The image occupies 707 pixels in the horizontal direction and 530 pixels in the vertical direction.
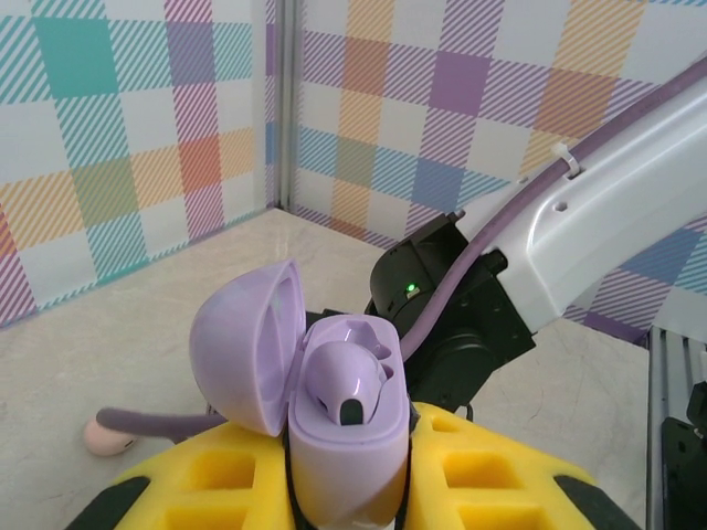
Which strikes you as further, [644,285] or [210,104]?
[210,104]

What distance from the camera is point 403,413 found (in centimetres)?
6.9

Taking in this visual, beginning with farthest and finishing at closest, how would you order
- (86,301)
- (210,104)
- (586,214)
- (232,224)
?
1. (232,224)
2. (210,104)
3. (86,301)
4. (586,214)

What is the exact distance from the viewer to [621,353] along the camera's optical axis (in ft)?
2.005

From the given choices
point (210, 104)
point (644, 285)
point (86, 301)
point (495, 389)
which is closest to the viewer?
point (495, 389)

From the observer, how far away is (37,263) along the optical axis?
57.3cm

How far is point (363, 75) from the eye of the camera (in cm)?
78.2

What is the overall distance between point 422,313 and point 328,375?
136mm

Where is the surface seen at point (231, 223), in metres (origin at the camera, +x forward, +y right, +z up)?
(0.875, -0.233, 0.086)

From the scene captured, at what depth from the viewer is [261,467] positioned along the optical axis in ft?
0.210

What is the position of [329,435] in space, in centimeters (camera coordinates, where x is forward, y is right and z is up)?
(6.4, -0.3, -2.5)

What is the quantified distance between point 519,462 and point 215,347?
49mm

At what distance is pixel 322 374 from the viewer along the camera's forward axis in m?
0.070

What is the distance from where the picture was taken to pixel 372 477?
6.5 centimetres

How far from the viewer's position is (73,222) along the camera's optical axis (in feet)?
1.962

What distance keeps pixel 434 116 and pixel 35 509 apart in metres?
0.726

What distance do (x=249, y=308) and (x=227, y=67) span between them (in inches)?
30.58

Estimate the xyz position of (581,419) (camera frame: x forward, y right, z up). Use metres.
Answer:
(0.502, 0.274, -0.178)

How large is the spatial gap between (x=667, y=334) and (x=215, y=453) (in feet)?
2.604

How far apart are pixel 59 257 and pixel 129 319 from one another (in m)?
0.139

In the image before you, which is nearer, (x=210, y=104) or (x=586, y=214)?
(x=586, y=214)

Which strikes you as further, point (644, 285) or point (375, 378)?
point (644, 285)

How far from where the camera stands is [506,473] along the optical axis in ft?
0.211
